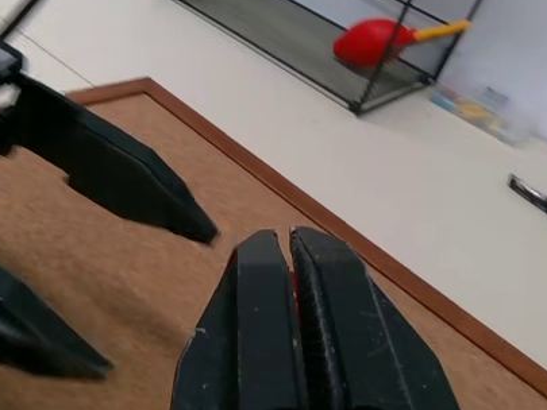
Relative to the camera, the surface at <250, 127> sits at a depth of 41.8 cm.
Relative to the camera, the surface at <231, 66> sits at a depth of 49.6 cm.
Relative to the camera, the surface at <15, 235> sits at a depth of 24.7 cm.
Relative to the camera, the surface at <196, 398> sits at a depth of 6.1 cm.
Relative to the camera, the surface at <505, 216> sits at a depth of 44.1 cm.
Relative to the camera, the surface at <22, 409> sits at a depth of 18.6 cm.
